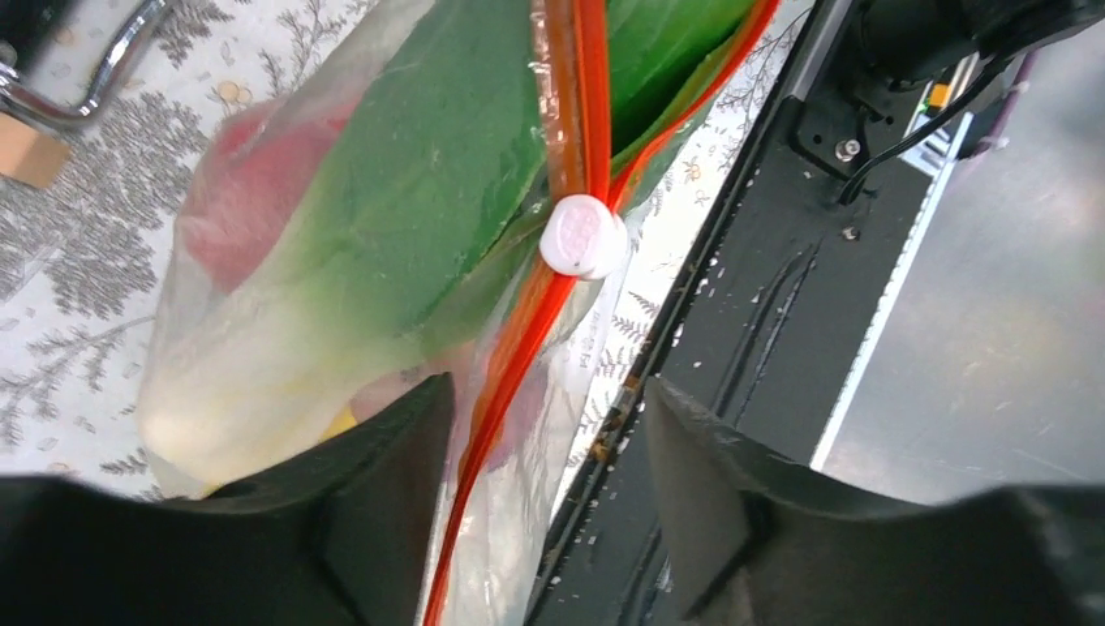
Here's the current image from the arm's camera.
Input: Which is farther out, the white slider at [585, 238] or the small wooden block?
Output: The small wooden block is farther.
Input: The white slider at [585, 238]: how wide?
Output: I'd say 0.016 metres.
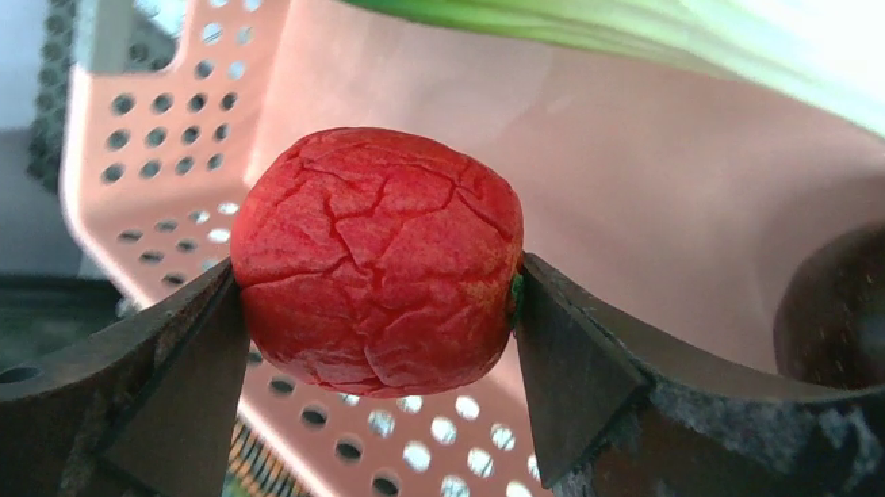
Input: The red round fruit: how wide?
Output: I'd say 0.059 metres.
